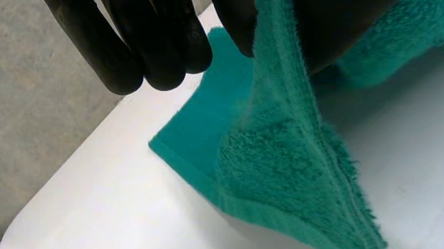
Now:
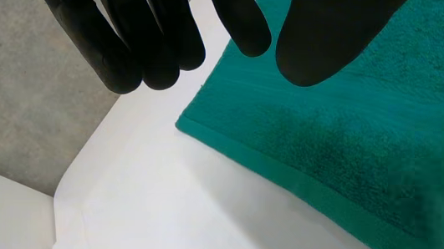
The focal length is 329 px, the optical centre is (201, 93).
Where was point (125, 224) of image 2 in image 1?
out of view
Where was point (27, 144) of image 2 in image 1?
out of view
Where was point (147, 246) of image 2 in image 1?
out of view
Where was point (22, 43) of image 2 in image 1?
out of view
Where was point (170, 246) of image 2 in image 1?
out of view
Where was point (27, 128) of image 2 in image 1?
out of view
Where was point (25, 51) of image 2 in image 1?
out of view
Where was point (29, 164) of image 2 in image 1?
out of view
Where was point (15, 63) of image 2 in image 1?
out of view
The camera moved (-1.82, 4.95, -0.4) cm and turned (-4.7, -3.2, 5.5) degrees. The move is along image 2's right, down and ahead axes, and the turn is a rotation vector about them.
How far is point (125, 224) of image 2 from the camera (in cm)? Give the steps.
Match in image 1: out of view, so can't triangulate
Depth by eye ≈ 33.8 cm
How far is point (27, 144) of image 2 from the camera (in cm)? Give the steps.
Match in image 1: out of view, so can't triangulate
Depth by eye ≈ 61.2 cm
